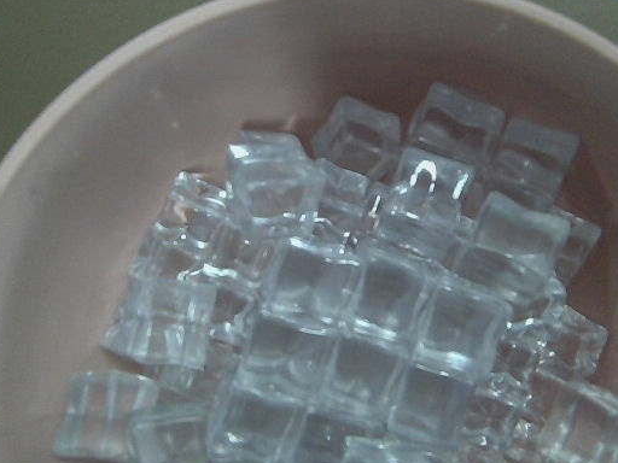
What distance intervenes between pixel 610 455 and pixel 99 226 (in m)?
0.170

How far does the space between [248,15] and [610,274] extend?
0.134 m

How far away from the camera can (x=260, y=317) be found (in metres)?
0.168

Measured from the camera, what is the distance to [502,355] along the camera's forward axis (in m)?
0.173

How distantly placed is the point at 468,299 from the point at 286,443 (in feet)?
0.226

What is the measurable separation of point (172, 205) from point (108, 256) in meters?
0.025

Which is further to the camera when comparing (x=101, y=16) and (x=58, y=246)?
(x=101, y=16)

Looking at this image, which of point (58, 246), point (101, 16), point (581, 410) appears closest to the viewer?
point (58, 246)

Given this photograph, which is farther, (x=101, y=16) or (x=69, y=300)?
(x=101, y=16)

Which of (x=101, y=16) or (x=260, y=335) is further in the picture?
(x=101, y=16)

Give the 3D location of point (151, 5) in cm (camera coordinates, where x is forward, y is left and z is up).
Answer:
(21.5, 6.0, 8.6)

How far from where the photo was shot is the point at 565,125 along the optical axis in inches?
6.01

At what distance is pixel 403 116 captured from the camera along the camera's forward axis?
170mm

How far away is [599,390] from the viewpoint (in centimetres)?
17.4

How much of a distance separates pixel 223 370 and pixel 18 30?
0.504 ft

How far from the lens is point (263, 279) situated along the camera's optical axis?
0.169m

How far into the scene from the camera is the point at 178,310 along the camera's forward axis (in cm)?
17.2

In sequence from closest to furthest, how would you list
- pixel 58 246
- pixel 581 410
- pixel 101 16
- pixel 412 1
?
pixel 412 1 → pixel 58 246 → pixel 581 410 → pixel 101 16

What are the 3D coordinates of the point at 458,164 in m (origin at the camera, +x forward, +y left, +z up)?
(0.163, -0.044, 0.020)

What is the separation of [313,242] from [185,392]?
0.197ft

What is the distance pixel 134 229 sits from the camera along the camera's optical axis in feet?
0.581

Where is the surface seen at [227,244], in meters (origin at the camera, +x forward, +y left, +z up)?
(0.171, 0.025, -0.004)

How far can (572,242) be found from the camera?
0.172m
